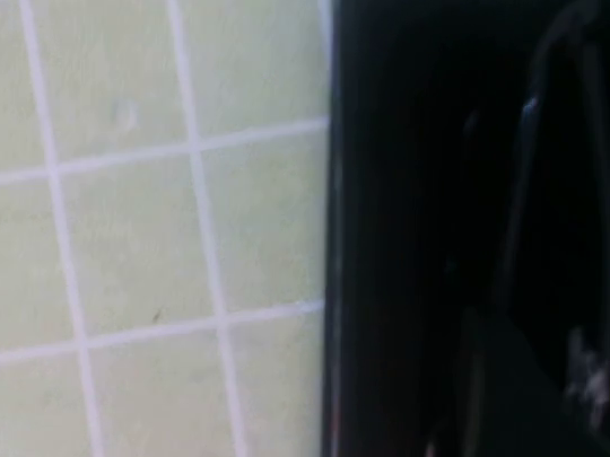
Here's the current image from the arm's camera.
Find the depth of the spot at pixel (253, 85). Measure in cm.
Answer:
19.5
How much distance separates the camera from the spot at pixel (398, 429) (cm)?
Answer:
16.7
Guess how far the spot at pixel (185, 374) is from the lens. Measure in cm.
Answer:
19.8
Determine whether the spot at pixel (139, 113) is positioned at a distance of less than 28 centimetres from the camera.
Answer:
Yes
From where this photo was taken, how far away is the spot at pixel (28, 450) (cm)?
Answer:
19.9
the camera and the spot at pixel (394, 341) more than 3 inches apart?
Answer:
Yes
